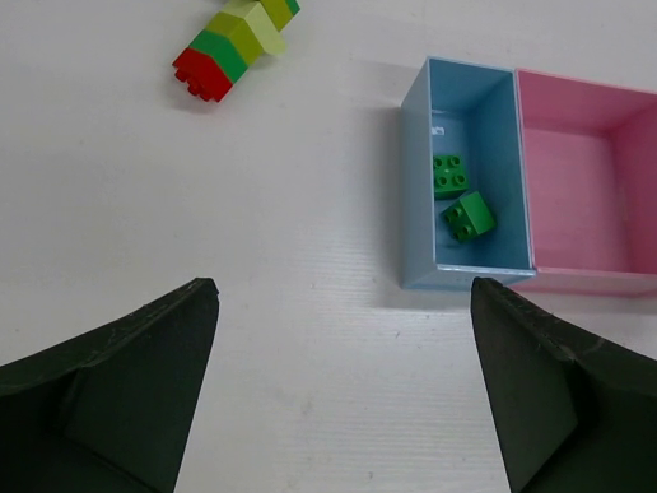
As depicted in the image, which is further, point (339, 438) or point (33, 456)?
point (339, 438)

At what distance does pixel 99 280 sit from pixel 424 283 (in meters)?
0.232

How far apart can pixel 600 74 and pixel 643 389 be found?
1.729 feet

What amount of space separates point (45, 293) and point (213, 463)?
0.526 ft

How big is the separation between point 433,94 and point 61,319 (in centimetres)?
32.7

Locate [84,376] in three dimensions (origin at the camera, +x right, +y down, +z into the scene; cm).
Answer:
(-3.9, 2.1, 8.3)

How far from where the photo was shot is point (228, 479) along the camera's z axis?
337 mm

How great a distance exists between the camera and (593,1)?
1.690ft

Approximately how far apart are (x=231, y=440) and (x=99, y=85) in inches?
11.11

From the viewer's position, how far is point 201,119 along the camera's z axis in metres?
0.399

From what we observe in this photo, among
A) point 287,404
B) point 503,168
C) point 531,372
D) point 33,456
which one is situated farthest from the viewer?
point 503,168

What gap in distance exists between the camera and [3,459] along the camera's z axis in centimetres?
6.6

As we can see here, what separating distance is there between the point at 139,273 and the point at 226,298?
0.206 feet

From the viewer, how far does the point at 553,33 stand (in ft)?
1.614

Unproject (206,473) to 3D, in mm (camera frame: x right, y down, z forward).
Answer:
(-80, 149, 335)

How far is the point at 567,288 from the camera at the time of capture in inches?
15.64

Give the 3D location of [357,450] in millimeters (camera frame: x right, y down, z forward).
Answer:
(21, 144, 355)

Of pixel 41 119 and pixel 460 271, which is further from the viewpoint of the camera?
pixel 41 119

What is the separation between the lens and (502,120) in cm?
39.0

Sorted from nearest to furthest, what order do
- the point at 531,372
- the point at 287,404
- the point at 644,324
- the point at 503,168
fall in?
1. the point at 531,372
2. the point at 287,404
3. the point at 503,168
4. the point at 644,324

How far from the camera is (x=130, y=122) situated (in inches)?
15.30

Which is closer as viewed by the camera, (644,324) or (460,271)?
(460,271)

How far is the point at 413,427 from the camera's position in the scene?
0.366 meters
